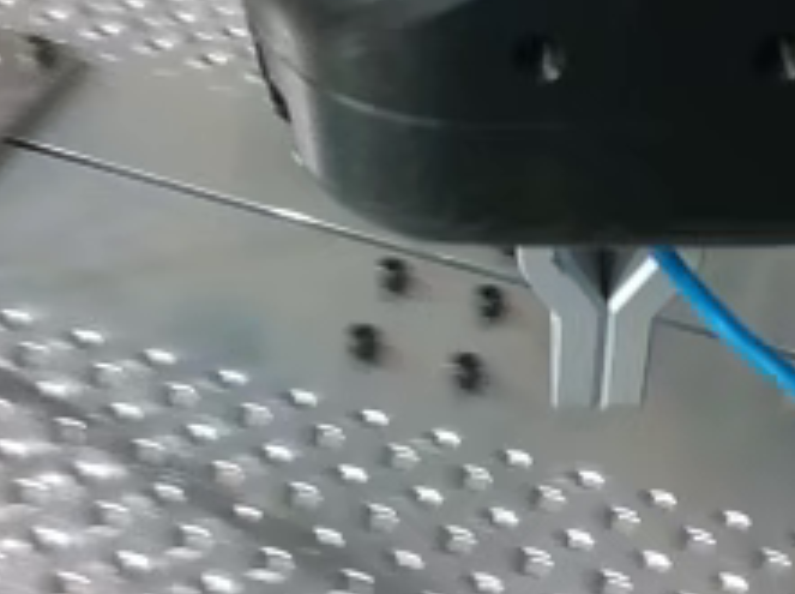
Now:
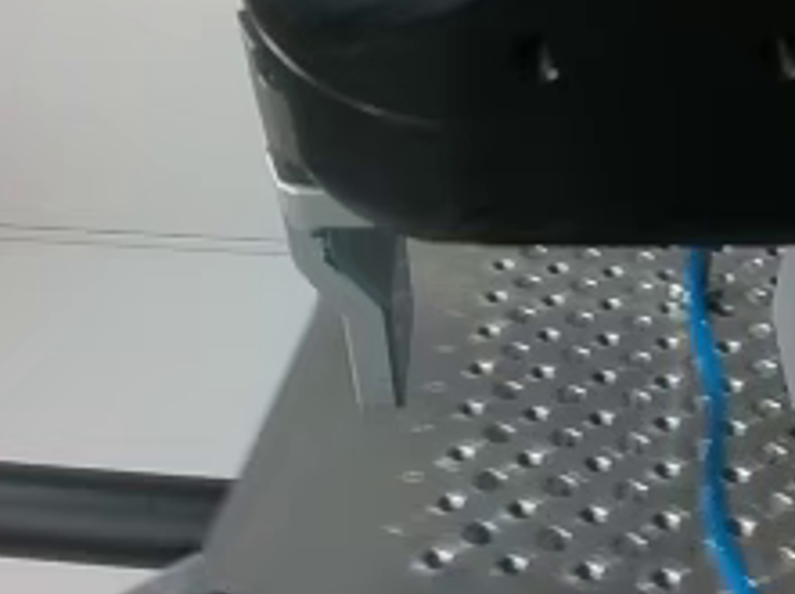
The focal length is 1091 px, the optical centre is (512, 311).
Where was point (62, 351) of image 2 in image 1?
out of view
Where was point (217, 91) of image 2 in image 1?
out of view
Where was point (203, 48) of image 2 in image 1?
out of view
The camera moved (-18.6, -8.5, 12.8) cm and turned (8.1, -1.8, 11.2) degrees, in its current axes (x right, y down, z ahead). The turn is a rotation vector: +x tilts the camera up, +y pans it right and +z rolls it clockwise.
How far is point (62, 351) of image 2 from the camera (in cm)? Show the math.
Same point in image 1: out of view, so can't triangulate
Depth by eye: about 149.3 cm
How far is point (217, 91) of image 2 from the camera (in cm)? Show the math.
Same point in image 1: out of view, so can't triangulate
Depth by eye: about 150.0 cm
